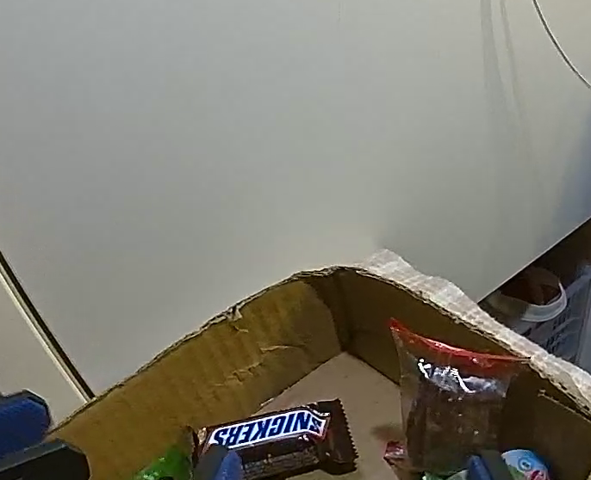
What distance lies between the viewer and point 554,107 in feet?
1.437

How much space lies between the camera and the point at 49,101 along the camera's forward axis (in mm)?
226

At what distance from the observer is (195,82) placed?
264mm

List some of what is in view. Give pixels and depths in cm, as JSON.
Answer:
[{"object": "red-topped brownie bag", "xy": [453, 407], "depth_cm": 18.4}, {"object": "large white panel", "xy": [216, 41], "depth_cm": 26.1}]

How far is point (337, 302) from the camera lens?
272 millimetres

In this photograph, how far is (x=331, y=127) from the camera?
321mm

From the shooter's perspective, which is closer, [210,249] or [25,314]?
[25,314]

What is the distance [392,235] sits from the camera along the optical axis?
38.7cm

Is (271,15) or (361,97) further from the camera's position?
(361,97)

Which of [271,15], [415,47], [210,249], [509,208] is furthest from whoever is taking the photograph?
[509,208]

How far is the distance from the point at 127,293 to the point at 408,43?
23.2 centimetres

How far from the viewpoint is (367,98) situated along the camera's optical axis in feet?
1.072

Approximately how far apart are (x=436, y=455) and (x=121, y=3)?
24.5 cm

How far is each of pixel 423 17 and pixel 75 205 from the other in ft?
0.790

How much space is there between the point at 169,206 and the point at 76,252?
56 millimetres

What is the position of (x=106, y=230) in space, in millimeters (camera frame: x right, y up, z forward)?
(-99, 7, 266)

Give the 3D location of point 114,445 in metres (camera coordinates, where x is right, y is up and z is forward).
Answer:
(-0.086, -0.092, 0.223)

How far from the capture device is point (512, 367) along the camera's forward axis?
18.2 cm
